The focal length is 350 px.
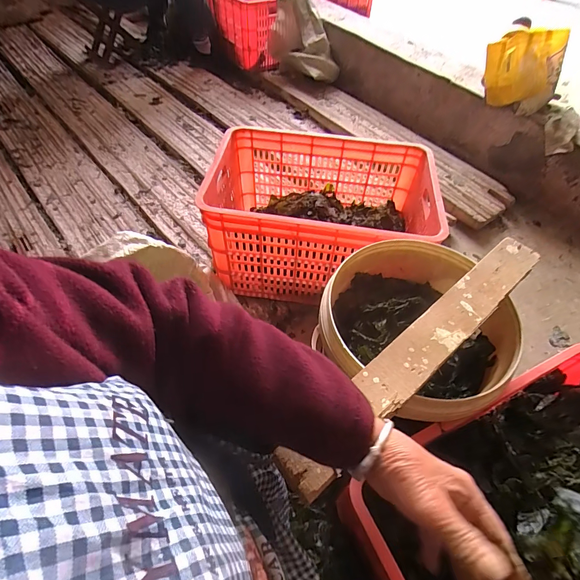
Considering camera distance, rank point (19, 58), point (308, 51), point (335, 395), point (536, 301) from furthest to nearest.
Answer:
point (19, 58) > point (308, 51) > point (536, 301) > point (335, 395)

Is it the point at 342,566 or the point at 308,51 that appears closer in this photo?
the point at 342,566

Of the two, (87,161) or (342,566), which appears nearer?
(342,566)

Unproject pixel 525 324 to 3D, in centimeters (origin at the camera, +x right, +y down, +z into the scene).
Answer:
(66.5, 9.8, 98.5)

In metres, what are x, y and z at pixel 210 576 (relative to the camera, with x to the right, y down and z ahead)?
(-0.031, 0.111, 0.136)

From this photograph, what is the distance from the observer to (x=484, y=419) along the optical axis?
618 mm

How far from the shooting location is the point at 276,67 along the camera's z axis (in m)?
1.782

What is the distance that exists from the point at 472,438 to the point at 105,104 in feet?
6.175

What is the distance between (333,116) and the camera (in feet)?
5.012

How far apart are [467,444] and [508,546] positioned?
340 millimetres

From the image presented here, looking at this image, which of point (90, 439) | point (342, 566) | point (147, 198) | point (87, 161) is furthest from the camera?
point (87, 161)

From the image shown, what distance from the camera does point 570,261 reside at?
1.156m

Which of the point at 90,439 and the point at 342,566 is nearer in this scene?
the point at 90,439

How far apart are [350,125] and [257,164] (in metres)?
0.670

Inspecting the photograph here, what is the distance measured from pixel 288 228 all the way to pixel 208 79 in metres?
1.372

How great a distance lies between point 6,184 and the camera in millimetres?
1297

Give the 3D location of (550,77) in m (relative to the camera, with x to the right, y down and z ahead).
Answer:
(0.898, -0.732, 1.204)

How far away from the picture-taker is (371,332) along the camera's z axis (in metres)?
0.616

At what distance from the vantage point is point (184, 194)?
1.224m

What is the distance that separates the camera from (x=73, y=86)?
166.0cm

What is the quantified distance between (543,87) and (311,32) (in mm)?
982

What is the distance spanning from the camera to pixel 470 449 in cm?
57.1

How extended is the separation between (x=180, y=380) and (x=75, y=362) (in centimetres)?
14.7
